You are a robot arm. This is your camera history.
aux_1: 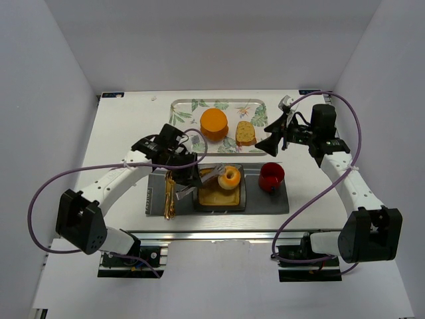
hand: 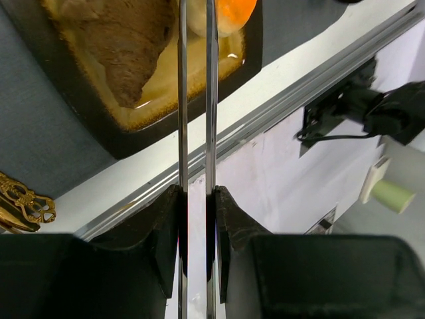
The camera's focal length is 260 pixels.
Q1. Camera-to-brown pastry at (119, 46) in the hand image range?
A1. 6.1 inches

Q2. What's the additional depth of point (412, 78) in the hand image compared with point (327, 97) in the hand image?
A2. 7.7 inches

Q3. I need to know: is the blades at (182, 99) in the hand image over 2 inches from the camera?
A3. yes

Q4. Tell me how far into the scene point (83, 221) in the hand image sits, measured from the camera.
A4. 11.3 inches

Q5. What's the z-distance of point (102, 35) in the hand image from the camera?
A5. 6.0 inches

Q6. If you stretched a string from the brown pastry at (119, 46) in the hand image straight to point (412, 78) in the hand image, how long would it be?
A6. 30.3 inches

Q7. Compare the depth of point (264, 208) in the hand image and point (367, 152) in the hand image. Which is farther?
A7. point (367, 152) in the hand image

